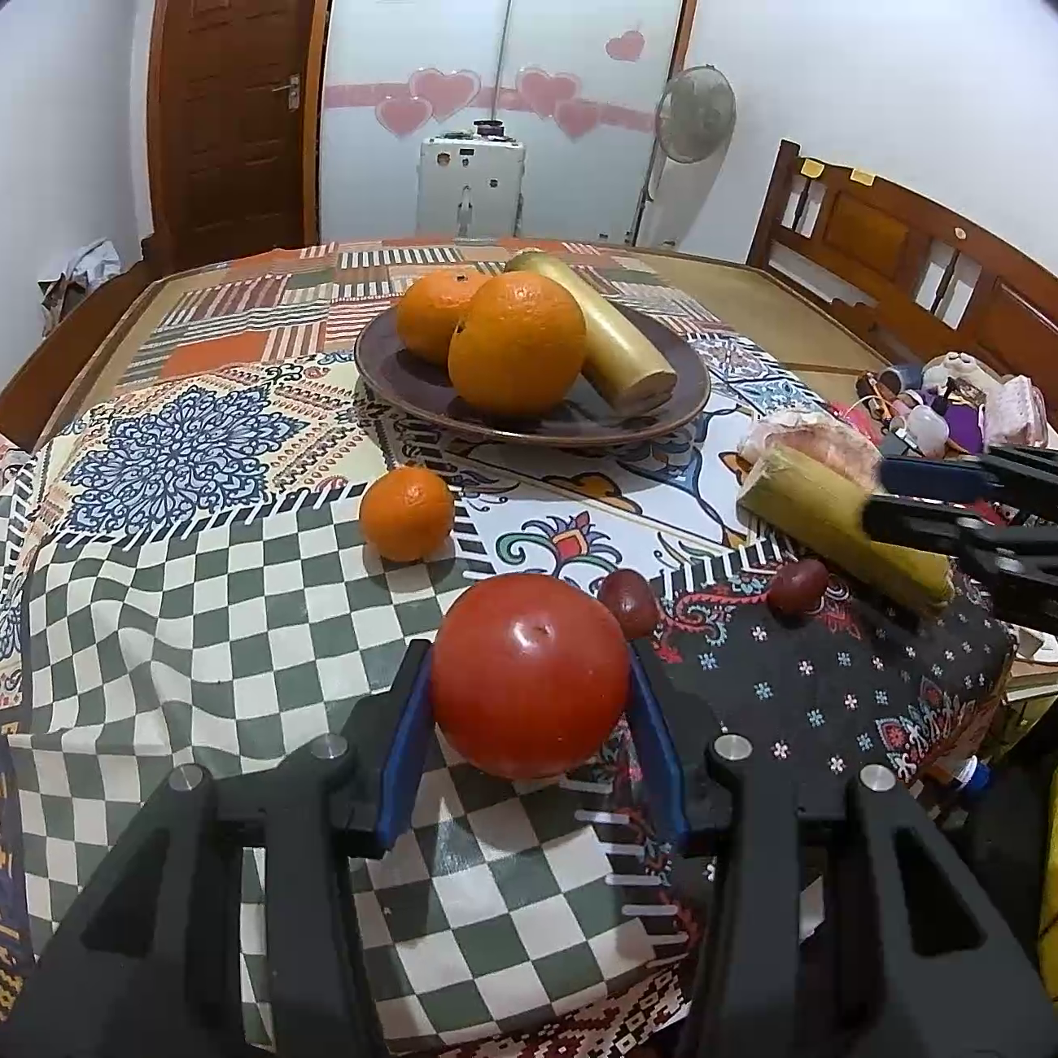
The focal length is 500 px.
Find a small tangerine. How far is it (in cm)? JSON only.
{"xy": [407, 514], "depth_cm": 16.1}
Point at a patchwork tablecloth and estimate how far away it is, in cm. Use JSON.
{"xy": [150, 619], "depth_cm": 13.7}
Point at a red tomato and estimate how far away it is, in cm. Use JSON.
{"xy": [529, 675], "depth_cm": 9.4}
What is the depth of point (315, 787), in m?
0.065
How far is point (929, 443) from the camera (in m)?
0.554
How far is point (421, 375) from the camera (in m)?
0.253
